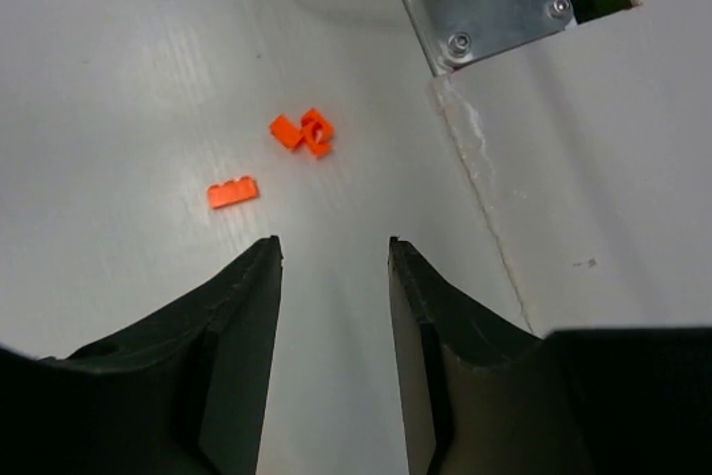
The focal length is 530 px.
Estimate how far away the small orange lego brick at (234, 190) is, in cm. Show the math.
Physical size ≈ 2.4 cm
Edges: (209, 198), (255, 185)
Size in the image = √((255 - 209)² + (198 - 185)²) = 48 px
Distance = focal length × physical size / size in the image = 530 × 2.4 / 48 = 26.5 cm
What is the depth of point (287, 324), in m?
0.266
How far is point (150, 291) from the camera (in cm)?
26.2
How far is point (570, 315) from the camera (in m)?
0.276
